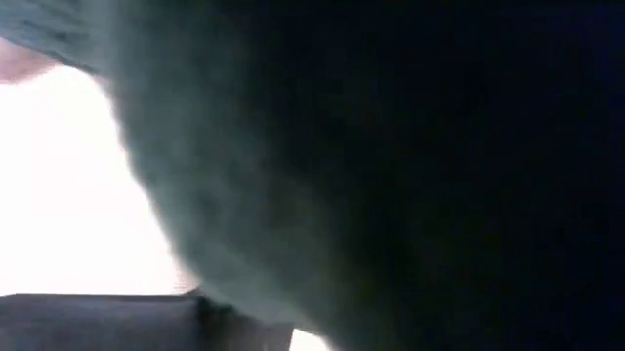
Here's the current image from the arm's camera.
**please estimate depth for the point at (24, 306)**
I'd say 37 millimetres.

**please estimate depth for the point at (161, 336)**
I'd say 37 millimetres.

**please estimate depth for the point at (173, 324)**
I'd say 37 millimetres.

**please estimate depth for the point at (74, 327)**
I'd say 37 millimetres.

